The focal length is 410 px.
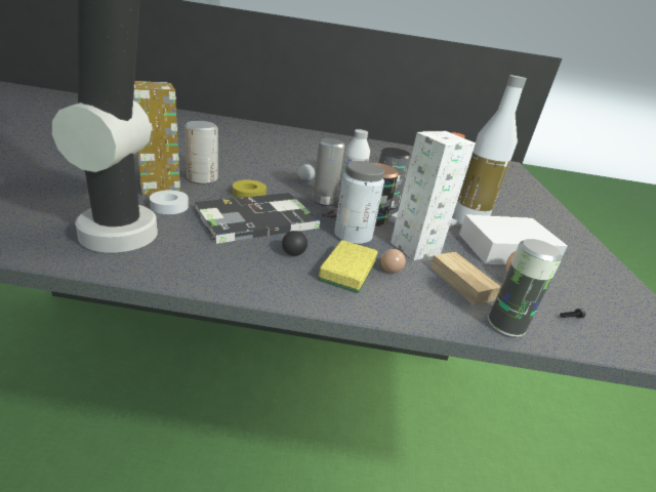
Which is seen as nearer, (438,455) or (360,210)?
(360,210)

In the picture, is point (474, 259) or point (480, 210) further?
point (480, 210)

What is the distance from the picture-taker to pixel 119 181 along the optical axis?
0.595 metres

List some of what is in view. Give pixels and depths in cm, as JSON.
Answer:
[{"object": "book", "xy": [254, 216], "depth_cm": 75.8}, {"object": "can", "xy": [201, 152], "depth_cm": 85.2}, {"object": "box", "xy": [502, 236], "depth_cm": 75.4}]

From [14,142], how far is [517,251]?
3.586 ft

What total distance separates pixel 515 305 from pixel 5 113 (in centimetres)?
136.1

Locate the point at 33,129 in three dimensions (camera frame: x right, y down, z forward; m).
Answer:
(-0.756, -0.298, 1.049)

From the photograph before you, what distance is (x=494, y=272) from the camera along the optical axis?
72.8 cm

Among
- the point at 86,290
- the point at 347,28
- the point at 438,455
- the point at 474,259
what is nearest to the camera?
the point at 86,290

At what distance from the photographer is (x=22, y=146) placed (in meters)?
0.945

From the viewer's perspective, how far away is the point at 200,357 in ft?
5.554

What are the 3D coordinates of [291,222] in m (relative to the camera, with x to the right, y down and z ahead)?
(-0.067, -0.043, 0.756)

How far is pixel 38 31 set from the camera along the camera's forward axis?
4.388 ft

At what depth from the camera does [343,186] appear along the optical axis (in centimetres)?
70.9

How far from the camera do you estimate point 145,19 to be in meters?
1.293

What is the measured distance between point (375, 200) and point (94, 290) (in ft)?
1.481

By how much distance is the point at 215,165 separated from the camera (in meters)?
0.891

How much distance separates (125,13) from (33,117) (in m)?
0.866
